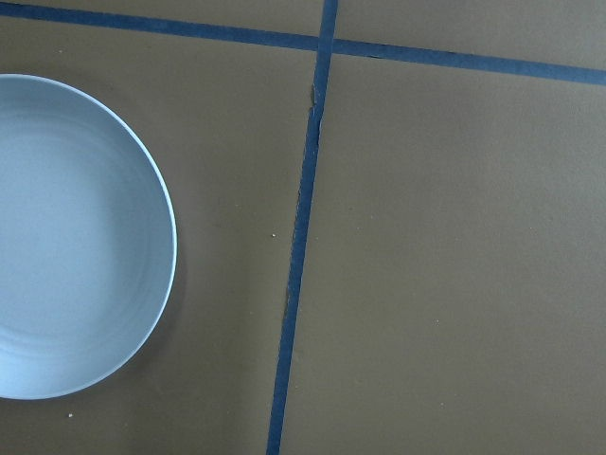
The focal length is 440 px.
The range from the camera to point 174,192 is 32.5cm.
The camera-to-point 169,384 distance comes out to 33.8cm.
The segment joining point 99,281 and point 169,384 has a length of 9.5cm.
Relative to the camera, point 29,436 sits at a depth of 34.5cm.
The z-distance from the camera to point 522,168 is 31.5cm.
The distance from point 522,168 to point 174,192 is 25.4cm.
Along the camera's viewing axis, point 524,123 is 31.2cm out.
